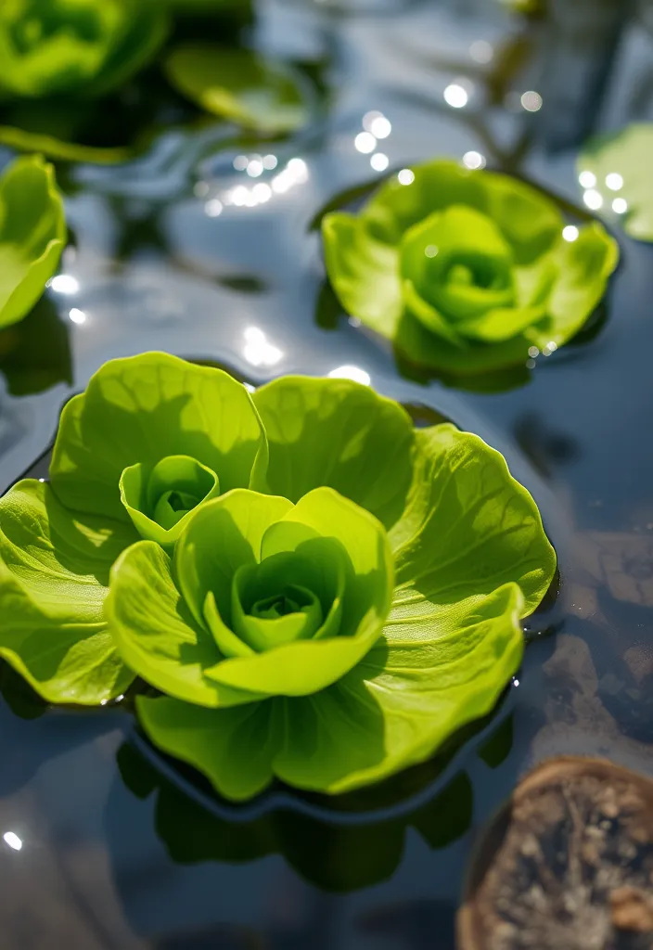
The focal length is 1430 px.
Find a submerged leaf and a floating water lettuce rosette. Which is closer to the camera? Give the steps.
Submerged leaf: pixel (239, 86), depth ~ 56.7 cm
Floating water lettuce rosette: pixel (465, 269), depth ~ 48.0 cm
Comparison: 48.0 < 56.7
Answer: floating water lettuce rosette
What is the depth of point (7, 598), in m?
0.389
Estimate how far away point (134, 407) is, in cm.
42.2
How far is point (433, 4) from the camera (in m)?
0.612
